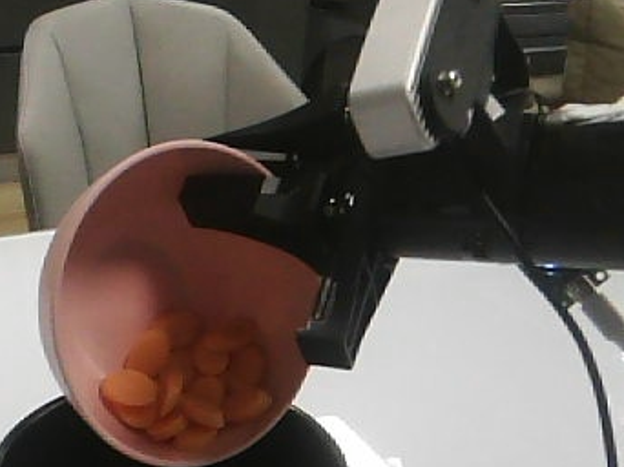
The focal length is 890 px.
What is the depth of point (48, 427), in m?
0.47
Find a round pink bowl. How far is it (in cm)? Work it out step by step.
Location: (128, 261)
Edge pixels: (111, 170), (245, 447)
Span in the image = √((245 − 111)² + (447 − 170)²) = 308 px
Real span ≈ 12.8 cm
Depth = focal length × real span ÷ span in the image = 890 × 12.8 ÷ 308 = 37.0 cm
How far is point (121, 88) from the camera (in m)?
1.37
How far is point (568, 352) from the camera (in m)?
0.72
